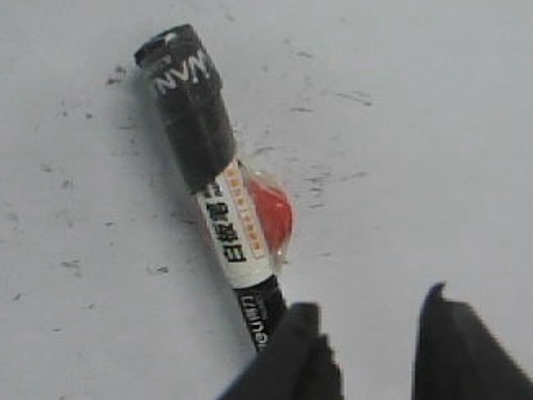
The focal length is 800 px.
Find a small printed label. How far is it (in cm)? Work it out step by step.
Position in the image: (225, 202)
Endpoints: (216, 180), (256, 284)
Apparent span = sqrt((256 - 216)^2 + (284 - 180)^2) = 111 px
Real span ≈ 3.6 cm
Depth = focal length * real span / apparent span = 800 * 3.6 / 111 = 25.9 cm
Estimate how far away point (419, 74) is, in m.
0.27
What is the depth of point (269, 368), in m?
0.09
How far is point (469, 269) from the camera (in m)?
0.29
